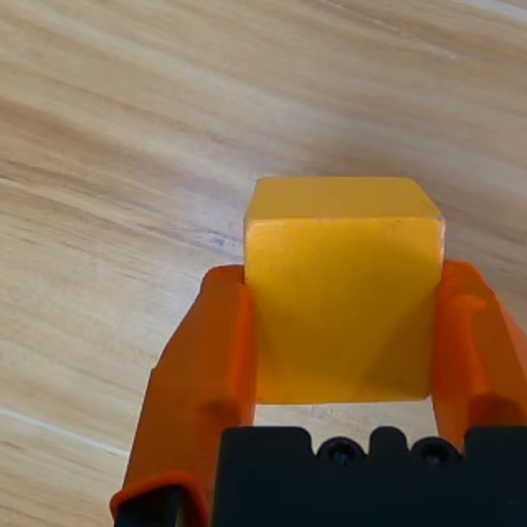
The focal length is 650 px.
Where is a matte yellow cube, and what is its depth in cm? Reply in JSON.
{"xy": [341, 251], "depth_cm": 13.3}
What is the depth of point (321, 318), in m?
0.14
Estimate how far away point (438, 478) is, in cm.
7.7
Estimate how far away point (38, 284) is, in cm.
26.4
